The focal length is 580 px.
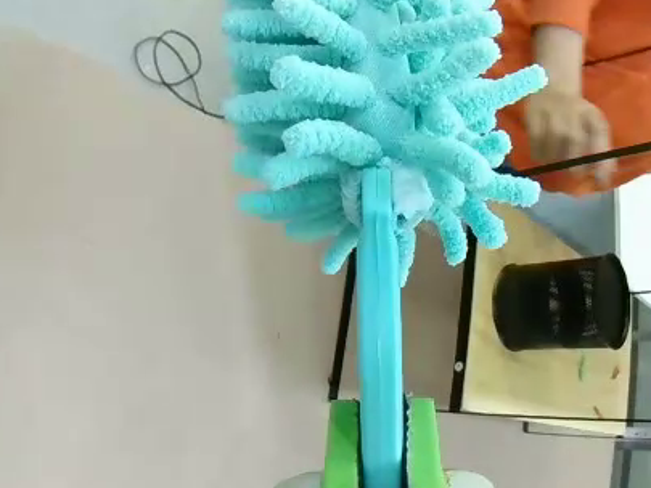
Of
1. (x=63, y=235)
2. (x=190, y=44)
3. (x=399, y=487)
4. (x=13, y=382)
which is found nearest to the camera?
(x=399, y=487)

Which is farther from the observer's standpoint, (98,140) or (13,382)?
(98,140)

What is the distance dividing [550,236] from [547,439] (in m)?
0.432

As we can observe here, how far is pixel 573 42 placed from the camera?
2.032 feet

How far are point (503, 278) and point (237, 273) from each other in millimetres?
241

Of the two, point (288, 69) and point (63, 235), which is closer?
point (288, 69)

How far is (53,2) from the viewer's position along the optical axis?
125.8 cm

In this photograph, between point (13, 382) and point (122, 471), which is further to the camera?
point (122, 471)

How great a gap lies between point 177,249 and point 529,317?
309mm

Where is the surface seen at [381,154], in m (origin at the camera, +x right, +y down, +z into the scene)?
(0.013, -0.022, 0.139)

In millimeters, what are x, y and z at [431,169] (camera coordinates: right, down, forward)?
(25, -18, 138)

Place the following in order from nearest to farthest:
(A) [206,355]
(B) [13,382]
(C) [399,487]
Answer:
(C) [399,487] < (B) [13,382] < (A) [206,355]

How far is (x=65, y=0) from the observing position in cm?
127.9

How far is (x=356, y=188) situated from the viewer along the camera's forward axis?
141 millimetres

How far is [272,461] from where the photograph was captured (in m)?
0.514

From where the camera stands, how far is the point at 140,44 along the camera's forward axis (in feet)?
4.649

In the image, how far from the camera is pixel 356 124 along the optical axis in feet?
0.459

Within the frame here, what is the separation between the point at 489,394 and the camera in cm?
47.8

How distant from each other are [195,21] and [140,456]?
1388mm

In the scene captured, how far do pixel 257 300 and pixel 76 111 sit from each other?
0.233 meters

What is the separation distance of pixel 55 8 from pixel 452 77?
56.40 inches

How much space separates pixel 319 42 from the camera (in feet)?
0.453

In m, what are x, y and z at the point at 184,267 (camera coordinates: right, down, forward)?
(-0.120, 0.019, 0.484)
